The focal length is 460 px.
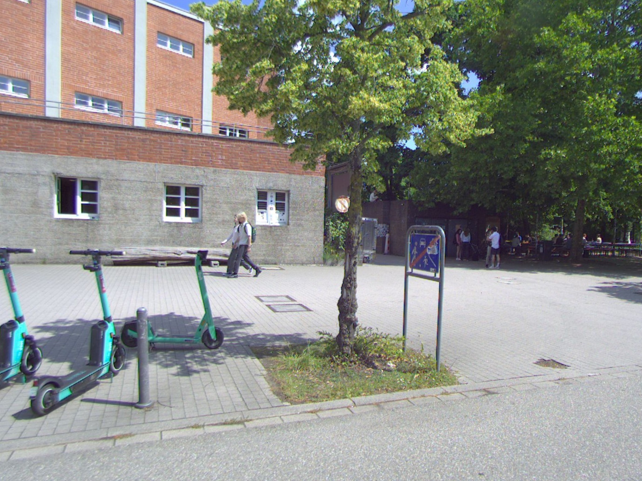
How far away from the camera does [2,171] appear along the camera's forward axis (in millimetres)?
13457

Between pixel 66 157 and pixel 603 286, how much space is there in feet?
52.2

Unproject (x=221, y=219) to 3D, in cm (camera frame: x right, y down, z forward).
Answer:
(-329, -66, 1555)

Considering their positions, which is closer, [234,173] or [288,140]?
[288,140]

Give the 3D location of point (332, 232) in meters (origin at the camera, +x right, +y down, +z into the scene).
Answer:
(0.45, -0.28, 17.16)

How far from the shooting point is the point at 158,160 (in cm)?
1480

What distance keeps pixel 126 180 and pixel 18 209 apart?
2.91m

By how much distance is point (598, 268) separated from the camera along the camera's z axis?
54.5 ft

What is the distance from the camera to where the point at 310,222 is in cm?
1661

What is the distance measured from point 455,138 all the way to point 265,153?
11359 mm

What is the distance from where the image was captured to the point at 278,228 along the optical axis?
53.1 ft

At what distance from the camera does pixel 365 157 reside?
5.72m

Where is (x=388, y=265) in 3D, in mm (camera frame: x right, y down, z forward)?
(2436, 852, 16192)

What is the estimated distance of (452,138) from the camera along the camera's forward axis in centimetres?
526

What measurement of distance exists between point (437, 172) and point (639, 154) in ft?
34.5

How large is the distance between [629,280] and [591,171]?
484cm

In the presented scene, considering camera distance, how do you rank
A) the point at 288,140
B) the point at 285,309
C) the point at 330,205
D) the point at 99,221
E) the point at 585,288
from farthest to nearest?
the point at 330,205
the point at 99,221
the point at 585,288
the point at 285,309
the point at 288,140

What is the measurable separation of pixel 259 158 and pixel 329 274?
16.9 feet

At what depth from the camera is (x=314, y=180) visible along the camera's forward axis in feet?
54.5

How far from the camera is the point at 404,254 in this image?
5444mm

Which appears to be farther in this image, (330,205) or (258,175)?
(330,205)

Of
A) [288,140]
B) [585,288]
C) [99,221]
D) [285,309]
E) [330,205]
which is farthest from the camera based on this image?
[330,205]

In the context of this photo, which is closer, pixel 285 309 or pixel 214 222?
pixel 285 309
